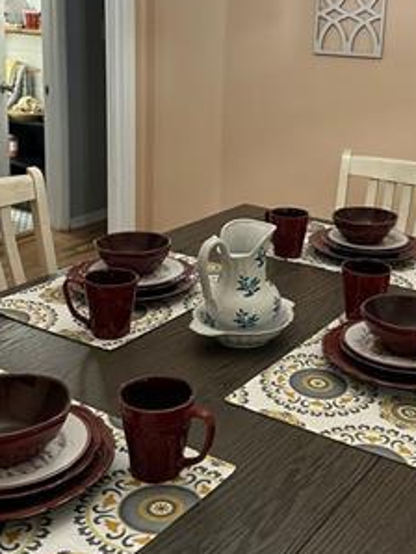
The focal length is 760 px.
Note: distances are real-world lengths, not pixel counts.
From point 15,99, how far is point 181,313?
408 centimetres

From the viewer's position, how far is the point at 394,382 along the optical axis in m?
1.18

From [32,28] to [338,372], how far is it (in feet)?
14.6

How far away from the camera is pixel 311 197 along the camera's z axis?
3.13 meters

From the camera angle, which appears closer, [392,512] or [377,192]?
[392,512]

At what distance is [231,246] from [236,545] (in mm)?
581

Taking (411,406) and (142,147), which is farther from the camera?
(142,147)

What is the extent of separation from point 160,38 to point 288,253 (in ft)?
6.37

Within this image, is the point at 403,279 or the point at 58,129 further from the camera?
the point at 58,129

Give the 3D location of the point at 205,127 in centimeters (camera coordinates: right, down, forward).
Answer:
(-1, -67, 335)

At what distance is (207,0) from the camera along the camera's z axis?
317 centimetres

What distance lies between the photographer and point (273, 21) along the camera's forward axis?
300 centimetres

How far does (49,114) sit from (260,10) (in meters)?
1.83

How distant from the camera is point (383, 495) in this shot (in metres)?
0.97

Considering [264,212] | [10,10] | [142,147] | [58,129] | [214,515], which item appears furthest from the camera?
[10,10]

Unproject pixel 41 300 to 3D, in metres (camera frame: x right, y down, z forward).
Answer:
(-0.32, 0.04, 1.52)

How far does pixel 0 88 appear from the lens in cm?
427

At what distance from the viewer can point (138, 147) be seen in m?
3.53

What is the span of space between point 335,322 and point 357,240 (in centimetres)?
41

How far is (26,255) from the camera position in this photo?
4153 mm

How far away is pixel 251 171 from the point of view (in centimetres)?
327

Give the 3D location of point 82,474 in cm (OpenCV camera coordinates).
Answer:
(-15, 23, 96)

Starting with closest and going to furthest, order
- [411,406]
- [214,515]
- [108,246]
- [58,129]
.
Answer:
[214,515] < [411,406] < [108,246] < [58,129]
